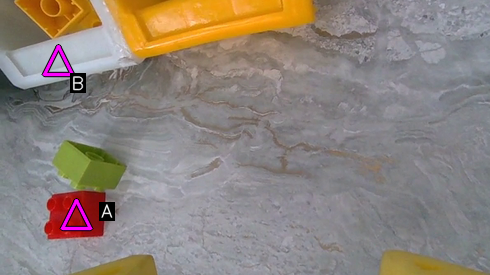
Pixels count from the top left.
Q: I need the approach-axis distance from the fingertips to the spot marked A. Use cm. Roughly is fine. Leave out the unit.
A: 11
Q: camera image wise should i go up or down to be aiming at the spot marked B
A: up
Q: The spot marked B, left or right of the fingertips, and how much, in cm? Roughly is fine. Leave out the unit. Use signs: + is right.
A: -15
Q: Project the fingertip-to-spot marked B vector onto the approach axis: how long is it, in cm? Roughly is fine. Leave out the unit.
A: 17
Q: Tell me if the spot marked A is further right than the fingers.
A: No.
